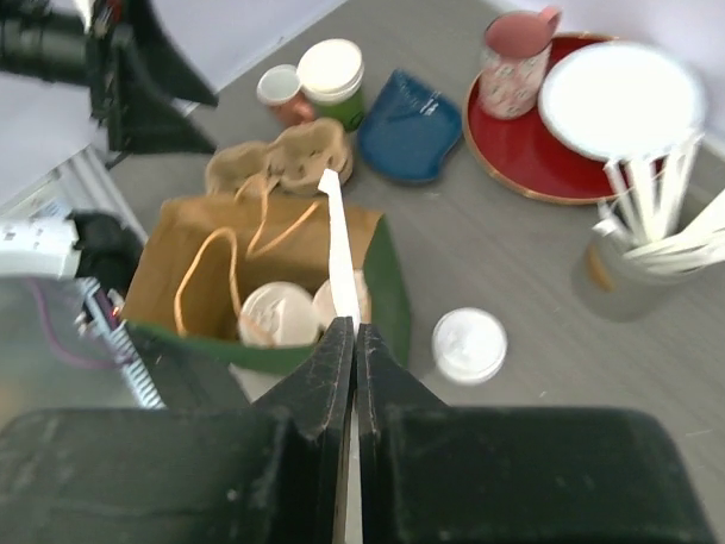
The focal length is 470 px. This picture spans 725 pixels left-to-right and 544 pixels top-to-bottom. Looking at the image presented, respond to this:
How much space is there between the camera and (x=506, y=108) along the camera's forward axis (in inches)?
26.79

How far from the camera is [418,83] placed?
729 millimetres

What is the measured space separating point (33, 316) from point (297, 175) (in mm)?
472

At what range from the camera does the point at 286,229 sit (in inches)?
16.79

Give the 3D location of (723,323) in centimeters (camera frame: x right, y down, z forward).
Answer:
(43.3, 6.1, 55.2)

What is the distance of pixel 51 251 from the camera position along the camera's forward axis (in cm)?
54.3

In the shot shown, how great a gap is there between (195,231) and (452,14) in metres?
0.631

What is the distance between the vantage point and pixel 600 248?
19.19 inches

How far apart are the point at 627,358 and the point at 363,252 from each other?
0.386 meters

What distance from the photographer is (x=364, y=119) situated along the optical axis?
737mm

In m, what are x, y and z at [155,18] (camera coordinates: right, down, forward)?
(-0.186, -0.228, 0.416)

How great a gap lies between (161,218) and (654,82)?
66.3cm

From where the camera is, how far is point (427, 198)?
2.244 ft

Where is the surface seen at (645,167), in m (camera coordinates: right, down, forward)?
(0.278, -0.103, 0.453)

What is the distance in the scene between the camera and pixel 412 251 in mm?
656

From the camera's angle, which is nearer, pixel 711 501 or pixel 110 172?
pixel 711 501

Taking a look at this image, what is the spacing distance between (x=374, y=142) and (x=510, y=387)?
40.8 cm

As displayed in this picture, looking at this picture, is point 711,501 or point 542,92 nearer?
point 711,501

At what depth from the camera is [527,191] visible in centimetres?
63.7

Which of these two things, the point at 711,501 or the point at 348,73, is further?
the point at 348,73

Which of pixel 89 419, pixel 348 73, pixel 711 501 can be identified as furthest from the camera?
pixel 348 73

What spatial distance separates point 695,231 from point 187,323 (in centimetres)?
48.5

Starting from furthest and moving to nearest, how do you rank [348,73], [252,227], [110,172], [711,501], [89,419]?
[110,172], [348,73], [711,501], [252,227], [89,419]
